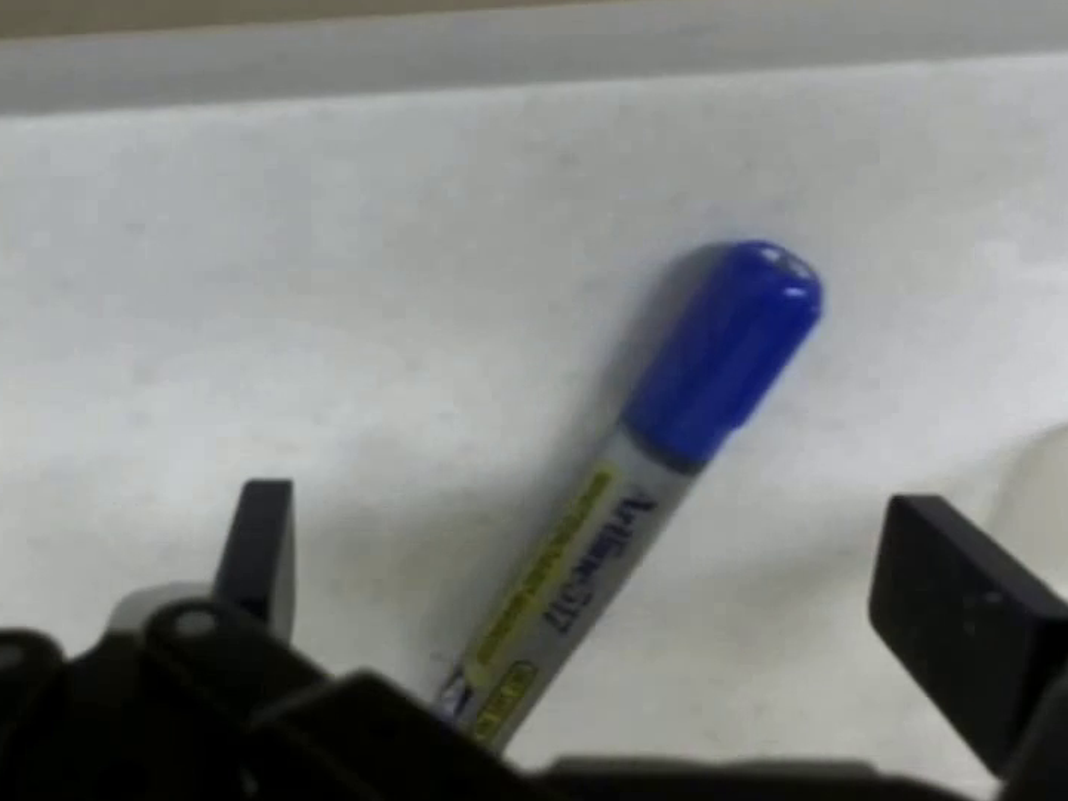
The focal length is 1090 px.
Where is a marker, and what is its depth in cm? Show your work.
Position in the image: (754, 310)
Opposite edges: (591, 467), (667, 519)
Size in pixels = √((667 - 591)² + (519 - 467)²) = 92 px
True size ≈ 1.6 cm
Depth = focal length · true size / size in pixels = 1090 · 1.6 / 92 = 19.0 cm
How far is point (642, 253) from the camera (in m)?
0.184
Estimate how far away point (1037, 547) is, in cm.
22.3
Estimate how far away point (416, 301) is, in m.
0.188
